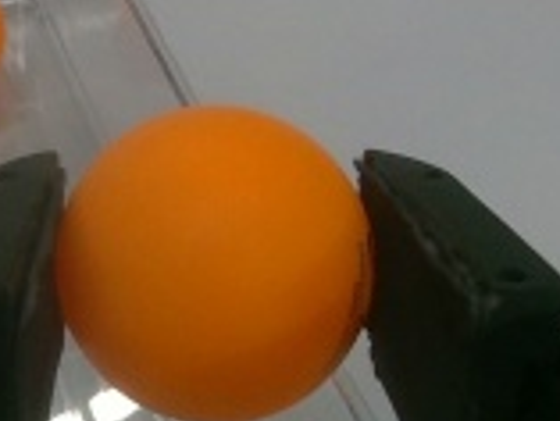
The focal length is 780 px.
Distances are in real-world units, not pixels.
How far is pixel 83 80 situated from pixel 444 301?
19.5cm

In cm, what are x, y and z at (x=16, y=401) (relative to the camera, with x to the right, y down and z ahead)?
(-2.6, 1.9, 7.3)

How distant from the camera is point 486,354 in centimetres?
7.7

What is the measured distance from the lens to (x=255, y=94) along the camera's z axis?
265mm

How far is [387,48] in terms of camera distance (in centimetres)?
28.7

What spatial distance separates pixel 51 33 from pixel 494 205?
0.514 ft

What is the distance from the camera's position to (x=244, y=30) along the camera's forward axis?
0.275m

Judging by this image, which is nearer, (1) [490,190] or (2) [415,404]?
(2) [415,404]

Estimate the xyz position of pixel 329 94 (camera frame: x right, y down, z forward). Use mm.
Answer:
(16, -40, 272)

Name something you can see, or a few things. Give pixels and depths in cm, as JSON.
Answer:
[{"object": "ball", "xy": [208, 262], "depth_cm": 8.2}]

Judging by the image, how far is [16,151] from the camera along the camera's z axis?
0.760 feet

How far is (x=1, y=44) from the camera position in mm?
221

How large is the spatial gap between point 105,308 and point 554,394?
4.6 cm

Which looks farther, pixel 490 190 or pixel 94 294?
pixel 490 190

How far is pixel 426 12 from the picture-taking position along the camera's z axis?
0.983ft

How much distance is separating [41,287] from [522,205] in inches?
8.35

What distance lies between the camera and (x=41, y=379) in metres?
0.082
